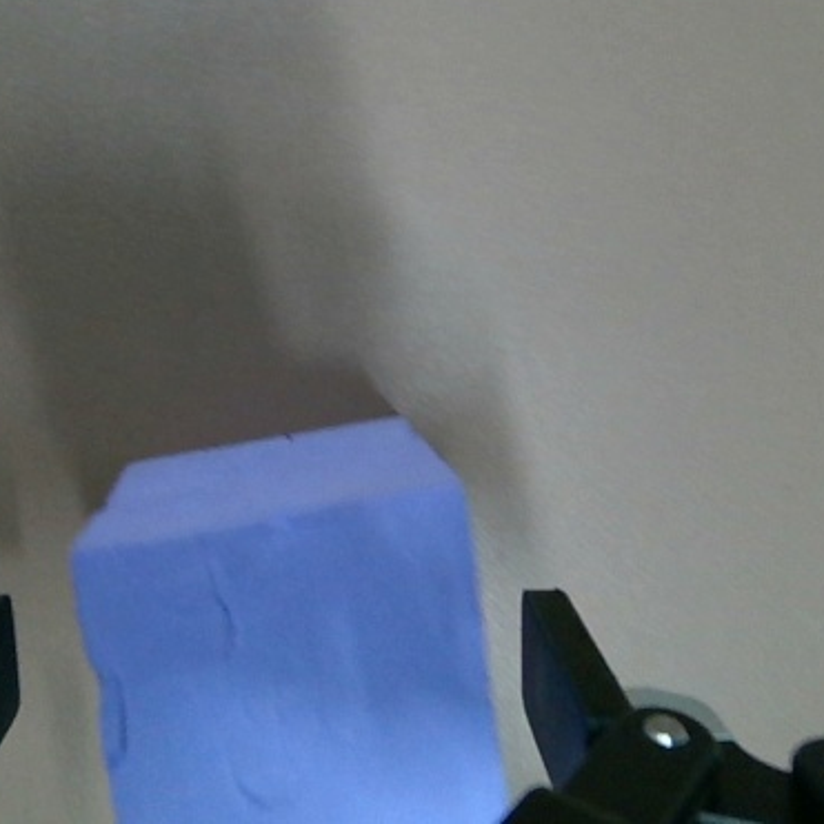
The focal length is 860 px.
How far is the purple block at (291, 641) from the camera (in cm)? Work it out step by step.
Physical size ~ 5.7 cm
Edge pixels: (95, 669), (478, 615)
Apparent size = sqrt((478 - 95)**2 + (669 - 615)**2) = 387 px
Depth = focal length * physical size / apparent size = 860 * 5.7 / 387 = 12.7 cm
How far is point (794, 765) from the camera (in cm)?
10.1
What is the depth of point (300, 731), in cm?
12.7
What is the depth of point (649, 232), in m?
0.190
